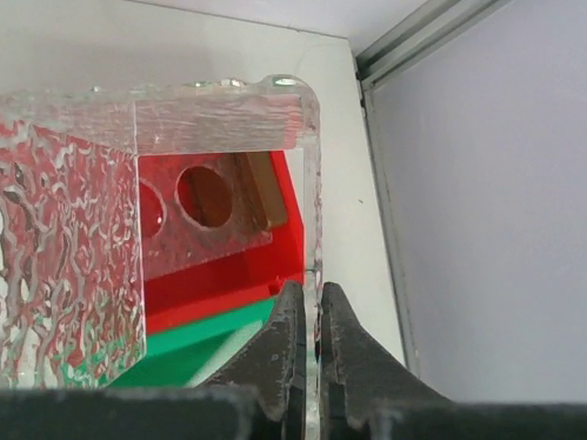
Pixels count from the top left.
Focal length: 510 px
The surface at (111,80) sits 0.379 m from the camera.
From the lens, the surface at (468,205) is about 0.459 m away.
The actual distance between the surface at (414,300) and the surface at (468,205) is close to 0.121 m.
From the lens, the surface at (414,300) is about 0.522 m away.
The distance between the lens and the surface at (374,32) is 0.498 m.
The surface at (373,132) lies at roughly 0.548 m from the camera.
